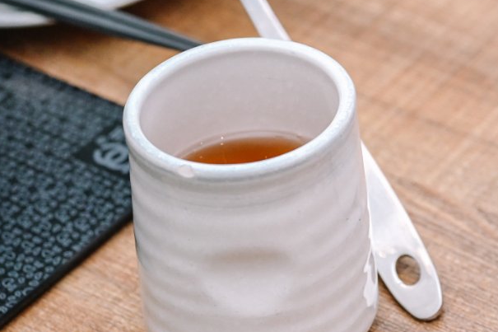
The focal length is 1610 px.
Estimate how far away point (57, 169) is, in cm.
60.7
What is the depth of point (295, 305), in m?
0.503
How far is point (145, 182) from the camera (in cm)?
48.7
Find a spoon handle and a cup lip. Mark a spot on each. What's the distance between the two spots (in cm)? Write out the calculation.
Spoon handle: pixel (377, 184), depth ≈ 58.0 cm
Cup lip: pixel (239, 169), depth ≈ 47.4 cm
Difference in the image plane ≈ 3.5 cm
Depth difference = 58.0 - 47.4 = 10.6 cm
Straight-line distance = √(difference in the image plane² + depth difference²) = √(3.5² + 10.6²) = 11.2 cm
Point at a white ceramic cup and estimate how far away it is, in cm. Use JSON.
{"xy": [256, 217], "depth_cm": 48.4}
